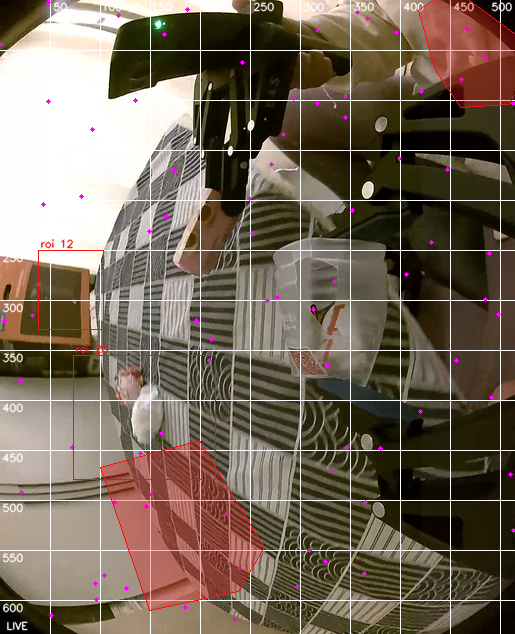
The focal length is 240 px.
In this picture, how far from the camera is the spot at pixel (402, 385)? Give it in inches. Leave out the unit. 5
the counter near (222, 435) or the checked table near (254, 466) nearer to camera checked table
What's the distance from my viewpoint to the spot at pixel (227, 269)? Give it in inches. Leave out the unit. 9
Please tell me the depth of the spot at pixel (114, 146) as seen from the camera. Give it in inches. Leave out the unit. 24
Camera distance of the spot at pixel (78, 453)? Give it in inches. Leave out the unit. 26
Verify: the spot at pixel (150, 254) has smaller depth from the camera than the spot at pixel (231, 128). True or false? False.
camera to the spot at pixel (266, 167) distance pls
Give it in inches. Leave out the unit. 9
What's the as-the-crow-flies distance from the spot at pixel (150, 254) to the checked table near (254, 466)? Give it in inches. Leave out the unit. 13
